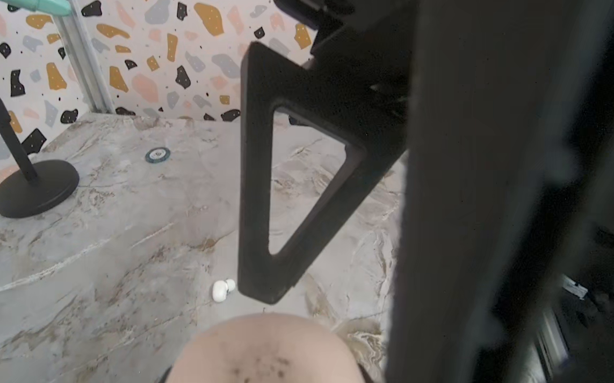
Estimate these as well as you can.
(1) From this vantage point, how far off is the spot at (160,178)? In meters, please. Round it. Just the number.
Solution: 0.52
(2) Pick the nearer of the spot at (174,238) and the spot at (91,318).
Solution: spot at (91,318)
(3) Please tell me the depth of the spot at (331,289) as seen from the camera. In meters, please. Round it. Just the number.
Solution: 0.39
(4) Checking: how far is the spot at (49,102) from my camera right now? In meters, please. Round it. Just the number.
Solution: 0.62
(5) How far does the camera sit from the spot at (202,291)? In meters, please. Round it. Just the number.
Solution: 0.38
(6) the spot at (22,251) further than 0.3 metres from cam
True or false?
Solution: true
